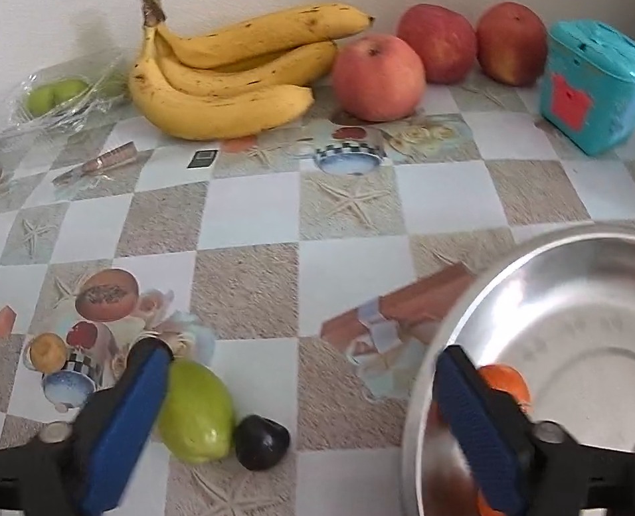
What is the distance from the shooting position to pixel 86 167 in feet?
1.109

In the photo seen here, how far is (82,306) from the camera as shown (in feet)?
0.809

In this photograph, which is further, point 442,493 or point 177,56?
point 177,56

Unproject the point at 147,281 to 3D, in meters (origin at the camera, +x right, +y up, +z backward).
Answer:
(-0.112, -0.016, -0.251)

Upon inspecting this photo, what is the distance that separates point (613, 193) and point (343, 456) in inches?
10.35

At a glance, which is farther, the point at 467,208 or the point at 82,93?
the point at 82,93

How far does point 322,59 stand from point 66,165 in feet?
0.893

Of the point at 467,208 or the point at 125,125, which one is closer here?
the point at 467,208

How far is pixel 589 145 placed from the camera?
0.263 meters

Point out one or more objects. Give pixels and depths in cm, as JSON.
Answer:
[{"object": "dark plum", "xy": [260, 441], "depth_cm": 16.8}, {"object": "teal box", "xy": [596, 95], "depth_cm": 22.9}, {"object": "steel bowl", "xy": [632, 277], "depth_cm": 19.2}, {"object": "green mango", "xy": [195, 412], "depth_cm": 16.6}]

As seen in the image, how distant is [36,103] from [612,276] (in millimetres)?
590

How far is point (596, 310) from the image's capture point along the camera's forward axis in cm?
19.8

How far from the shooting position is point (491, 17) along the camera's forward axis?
30.2 centimetres

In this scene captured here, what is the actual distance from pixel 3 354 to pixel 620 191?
48.0 centimetres

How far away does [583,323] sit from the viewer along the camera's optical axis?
0.643 feet

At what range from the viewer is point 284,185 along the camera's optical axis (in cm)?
28.2

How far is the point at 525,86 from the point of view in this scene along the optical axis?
0.329 m

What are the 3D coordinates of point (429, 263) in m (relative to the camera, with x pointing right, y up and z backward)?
(0.066, -0.003, -0.234)
